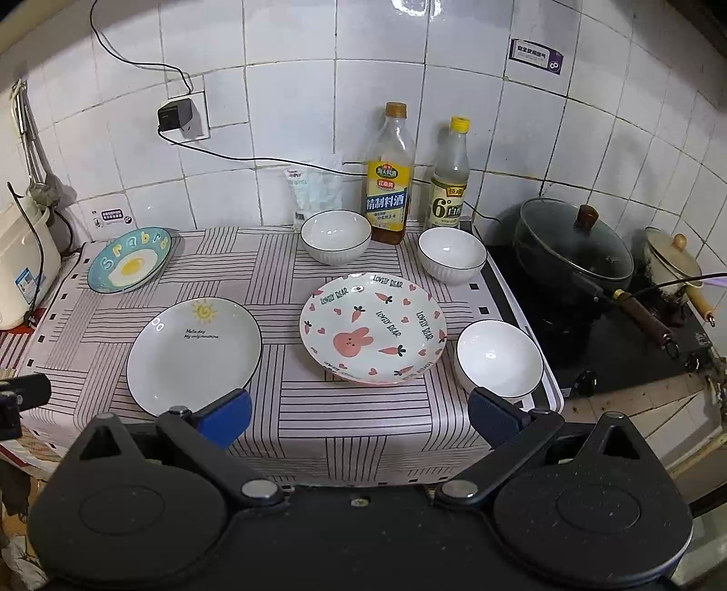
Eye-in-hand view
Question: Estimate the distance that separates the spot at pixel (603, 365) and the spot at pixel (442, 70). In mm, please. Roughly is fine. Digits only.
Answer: 586

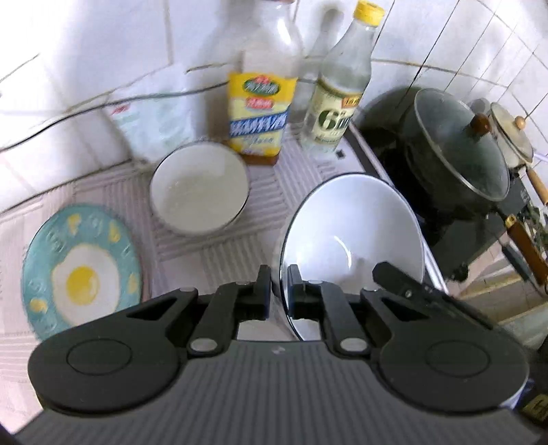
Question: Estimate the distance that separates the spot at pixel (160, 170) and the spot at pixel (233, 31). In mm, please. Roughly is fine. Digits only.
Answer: 182

